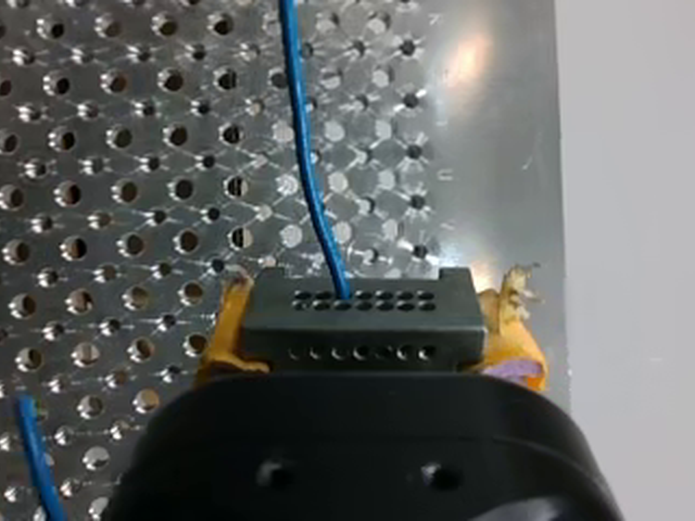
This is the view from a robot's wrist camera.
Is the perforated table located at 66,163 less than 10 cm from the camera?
no
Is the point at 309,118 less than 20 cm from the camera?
no
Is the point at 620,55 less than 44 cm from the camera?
yes
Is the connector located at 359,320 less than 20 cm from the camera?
yes
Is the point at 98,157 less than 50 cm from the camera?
yes
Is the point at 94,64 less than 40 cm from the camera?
yes
